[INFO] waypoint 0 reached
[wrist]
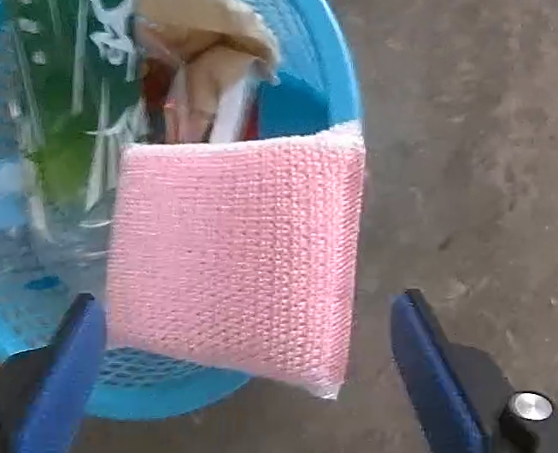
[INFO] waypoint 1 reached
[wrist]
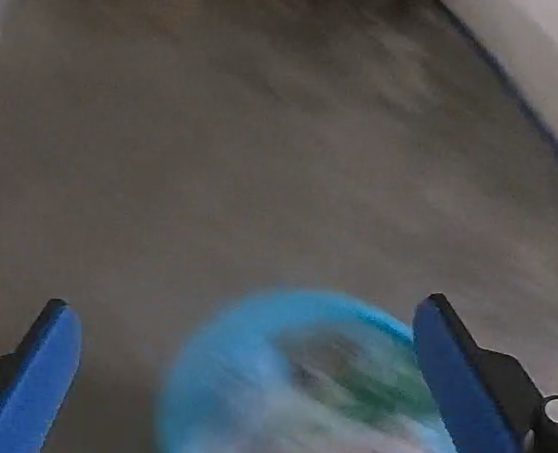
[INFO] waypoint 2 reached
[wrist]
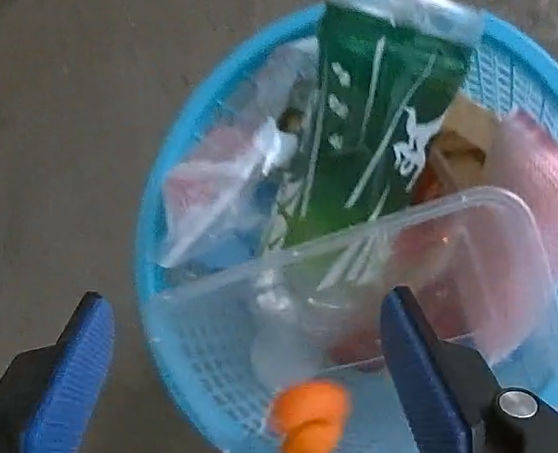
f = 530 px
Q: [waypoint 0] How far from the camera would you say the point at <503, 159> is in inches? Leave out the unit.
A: 14.5
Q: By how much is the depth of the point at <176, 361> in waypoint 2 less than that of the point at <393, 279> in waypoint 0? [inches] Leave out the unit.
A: 4.8
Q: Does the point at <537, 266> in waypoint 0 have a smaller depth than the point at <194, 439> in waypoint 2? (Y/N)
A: Y.
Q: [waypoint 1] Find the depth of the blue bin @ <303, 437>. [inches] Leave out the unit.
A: 15.4
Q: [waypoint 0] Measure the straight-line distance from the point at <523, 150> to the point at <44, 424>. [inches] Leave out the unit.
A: 14.7
